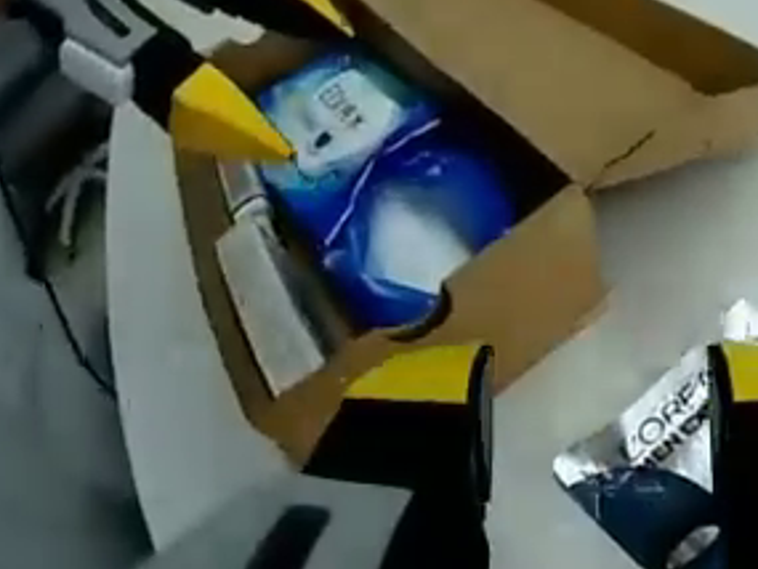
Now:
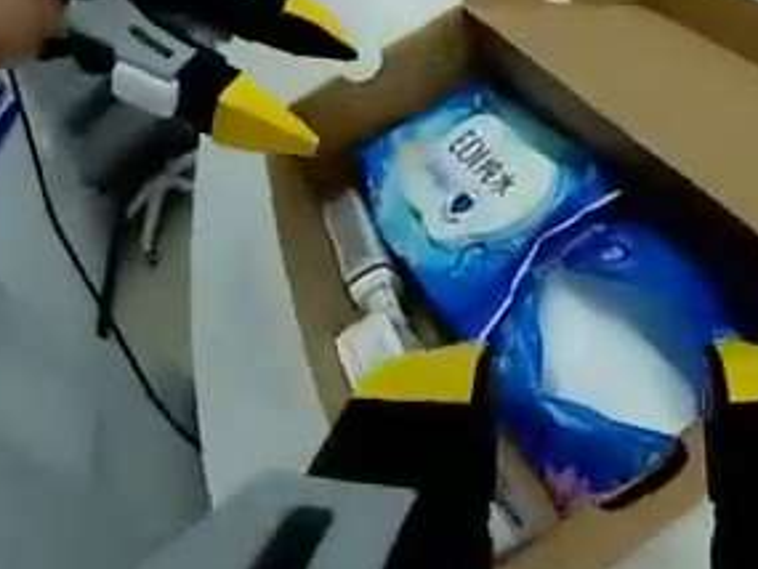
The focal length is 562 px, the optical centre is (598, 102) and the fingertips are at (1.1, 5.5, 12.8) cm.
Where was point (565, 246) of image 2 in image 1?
[399, 167]
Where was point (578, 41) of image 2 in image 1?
[425, 5]
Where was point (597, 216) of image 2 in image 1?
[421, 141]
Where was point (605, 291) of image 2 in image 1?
[423, 196]
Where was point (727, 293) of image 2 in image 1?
[515, 193]
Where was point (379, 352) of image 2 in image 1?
[247, 248]
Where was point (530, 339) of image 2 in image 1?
[360, 234]
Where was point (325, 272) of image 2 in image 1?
[214, 202]
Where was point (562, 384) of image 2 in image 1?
[383, 267]
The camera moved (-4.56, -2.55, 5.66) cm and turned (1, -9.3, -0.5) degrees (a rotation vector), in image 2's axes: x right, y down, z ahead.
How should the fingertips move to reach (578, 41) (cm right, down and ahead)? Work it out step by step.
Same point in image 1: (425, 5)
Lens distortion: too large to triangulate
Depth: about 32.7 cm
Right of the camera = (x - centre x) * depth / focal length = (578 - 598) * 32.7 / 562 = -1.2 cm
Down from the camera = (y - centre y) * depth / focal length = (41 - 102) * 32.7 / 562 = -3.5 cm
From the fingertips = (right, down, depth) - fingertips = (-1.2, -3.5, 32.7) - (1.1, 5.5, 12.8) = (-2.3, -9.0, 19.9) cm
Between the fingers? no
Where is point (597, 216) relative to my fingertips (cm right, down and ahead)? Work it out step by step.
Same point in image 1: (421, 141)
Lens distortion: too large to triangulate
Depth: about 24.4 cm
Right of the camera = (x - centre x) * depth / focal length = (597 - 598) * 24.4 / 562 = 0.0 cm
Down from the camera = (y - centre y) * depth / focal length = (216 - 102) * 24.4 / 562 = 4.9 cm
From the fingertips = (right, down, depth) - fingertips = (0.0, 4.9, 24.4) - (1.1, 5.5, 12.8) = (-1.1, -0.6, 11.6) cm
Between the fingers? no
